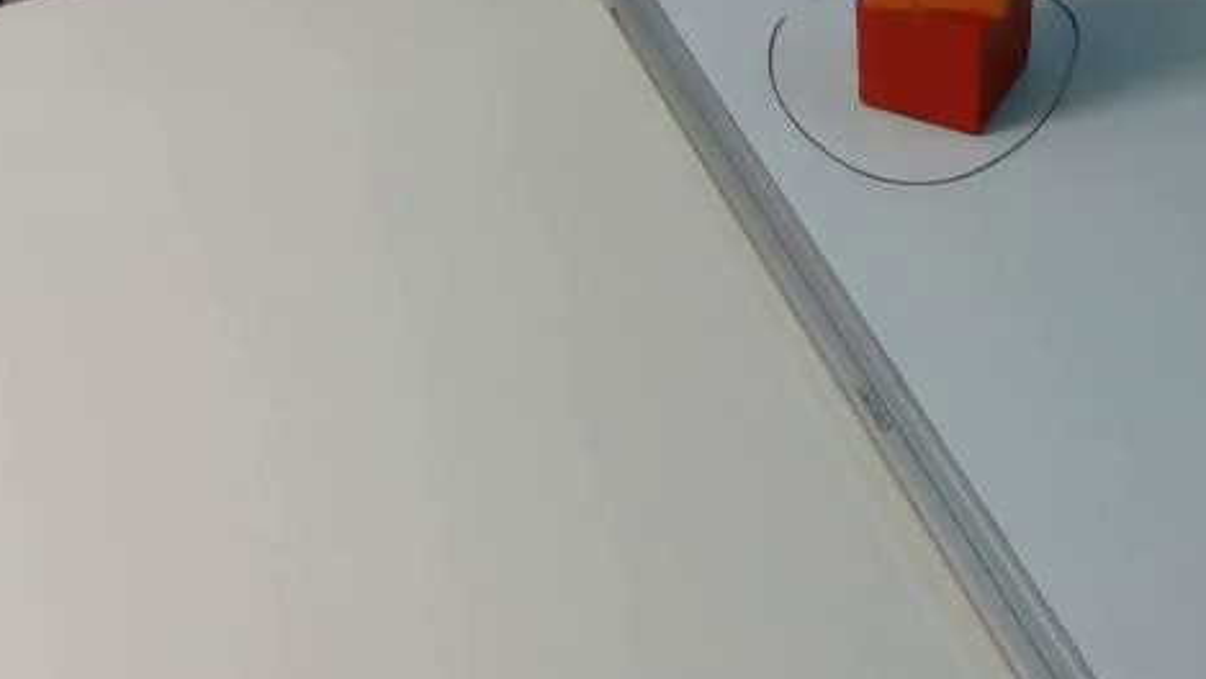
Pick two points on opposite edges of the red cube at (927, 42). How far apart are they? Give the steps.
True span: about 6.8 cm
Edge pixels: (857, 42), (1029, 42)
Apparent span = 1029 - 857 = 172 px
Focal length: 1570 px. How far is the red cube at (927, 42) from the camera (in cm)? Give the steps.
Distance from the camera = focal length * true span / apparent span = 1570 * 6.8 / 172 = 62.1 cm
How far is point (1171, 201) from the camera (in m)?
0.56
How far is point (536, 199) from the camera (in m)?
0.59
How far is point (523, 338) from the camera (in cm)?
54.5
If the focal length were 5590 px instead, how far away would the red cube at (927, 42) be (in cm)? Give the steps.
Distance from the camera = focal length * true span / apparent span = 5590 * 6.8 / 172 = 221.0 cm
